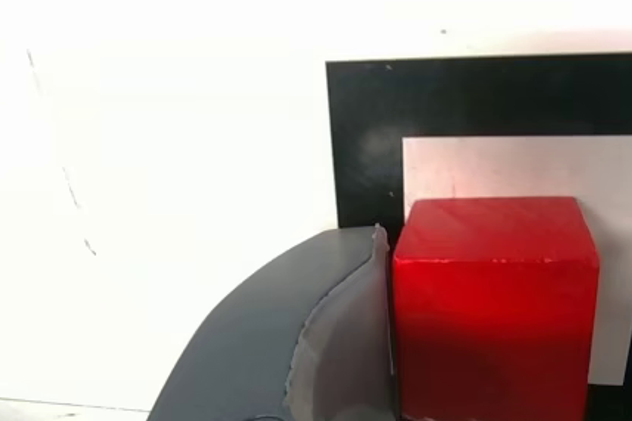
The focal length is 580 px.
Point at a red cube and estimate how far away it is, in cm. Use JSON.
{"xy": [493, 274], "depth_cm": 11.2}
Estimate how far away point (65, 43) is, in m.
0.145
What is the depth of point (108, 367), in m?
0.190
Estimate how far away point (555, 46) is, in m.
0.127
